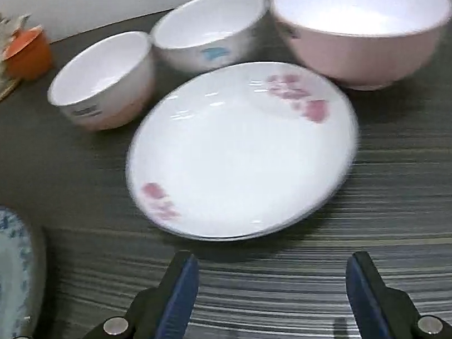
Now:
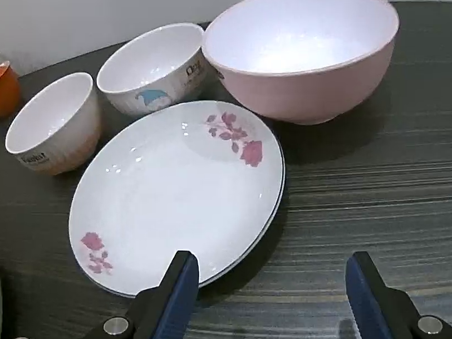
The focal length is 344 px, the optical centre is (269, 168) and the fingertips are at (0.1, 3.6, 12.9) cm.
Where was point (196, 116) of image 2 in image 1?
[258, 75]
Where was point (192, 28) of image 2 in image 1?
out of view
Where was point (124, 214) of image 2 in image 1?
[188, 165]
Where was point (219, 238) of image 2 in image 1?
[285, 189]
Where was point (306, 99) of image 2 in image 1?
[371, 63]
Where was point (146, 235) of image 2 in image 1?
[211, 186]
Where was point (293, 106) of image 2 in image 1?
[359, 68]
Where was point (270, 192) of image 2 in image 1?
[339, 147]
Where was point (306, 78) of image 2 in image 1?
[374, 42]
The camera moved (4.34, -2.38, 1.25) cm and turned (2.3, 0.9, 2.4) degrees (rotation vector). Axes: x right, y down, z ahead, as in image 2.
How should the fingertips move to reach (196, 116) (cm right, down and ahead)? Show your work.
Match in image 1: (258, 75)
Lens distortion: small
With the camera's turn undone = (258, 75) rotated by (-2.3, -0.9, -2.4) degrees = (249, 90)
Shift in x = 249 - 196 = 53 px
Pixels from centre = 249 - 269 = -20 px
Depth = (focal length * move right - pixels from centre * move ahead) / shift = (344 * 4.34 - (-20) * 1.25) / 53 = (1492.96 - (-25)) / 53 = 1517.96 / 53 = 28.6 cm
Right of the camera ≈ -6.3 cm
Down from the camera ≈ -4.5 cm
From the fingertips = (right, down, depth) - fingertips = (-6.3, -4.5, 28.6) - (0.1, 3.6, 12.9) = (-6.4, -8.1, 15.7) cm
Is that point where the fingertips would close? no
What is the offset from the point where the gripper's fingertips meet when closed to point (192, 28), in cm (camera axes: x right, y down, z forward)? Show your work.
Match in image 1: out of view, so can't triangulate
Estimated depth ≈ 31.1 cm
Right of the camera ≈ -7.6 cm
Down from the camera ≈ -13.8 cm
From the fingertips = (right, down, depth) - fingertips = (-7.6, -13.8, 31.1) - (0.1, 3.6, 12.9) = (-7.7, -17.4, 18.2) cm
Is that point where the fingertips would close? no
